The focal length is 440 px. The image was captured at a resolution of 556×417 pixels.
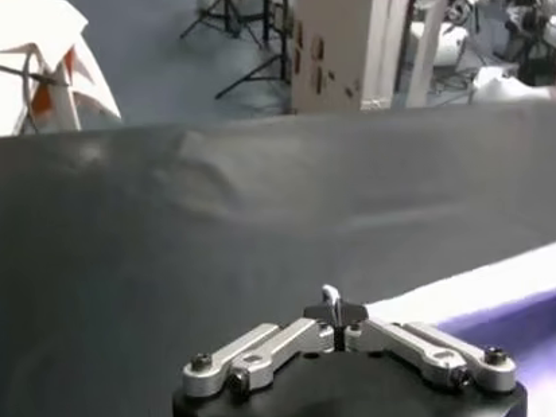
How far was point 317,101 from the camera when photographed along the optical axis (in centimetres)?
173.8

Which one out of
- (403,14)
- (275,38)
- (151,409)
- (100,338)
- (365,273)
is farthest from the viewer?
(275,38)

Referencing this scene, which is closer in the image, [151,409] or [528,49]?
[151,409]

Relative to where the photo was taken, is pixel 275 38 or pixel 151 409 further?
pixel 275 38

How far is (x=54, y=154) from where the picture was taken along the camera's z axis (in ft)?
1.558

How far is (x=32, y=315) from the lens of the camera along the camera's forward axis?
1.048 ft

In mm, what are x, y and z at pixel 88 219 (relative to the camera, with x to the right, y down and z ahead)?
(-163, 10, 398)

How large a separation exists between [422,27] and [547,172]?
2.414 metres

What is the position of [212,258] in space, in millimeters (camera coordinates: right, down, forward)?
(-53, 41, 364)

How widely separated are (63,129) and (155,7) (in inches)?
119.51

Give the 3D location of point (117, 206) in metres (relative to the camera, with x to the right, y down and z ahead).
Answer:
(-0.144, -0.002, 0.413)

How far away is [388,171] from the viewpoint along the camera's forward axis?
46.8 centimetres

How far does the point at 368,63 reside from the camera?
1290mm

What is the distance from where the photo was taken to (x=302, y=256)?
369 mm

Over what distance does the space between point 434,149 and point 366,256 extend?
204 mm

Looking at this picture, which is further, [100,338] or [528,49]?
[528,49]

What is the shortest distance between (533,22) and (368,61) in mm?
1207

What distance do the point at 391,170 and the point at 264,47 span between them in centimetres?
278.8

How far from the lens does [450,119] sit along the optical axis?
0.565 m

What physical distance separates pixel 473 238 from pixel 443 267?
0.171 feet

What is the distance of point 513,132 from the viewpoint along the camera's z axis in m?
0.547

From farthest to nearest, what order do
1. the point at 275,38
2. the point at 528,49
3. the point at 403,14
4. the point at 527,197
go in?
the point at 275,38
the point at 528,49
the point at 403,14
the point at 527,197

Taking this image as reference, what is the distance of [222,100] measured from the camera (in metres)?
2.376
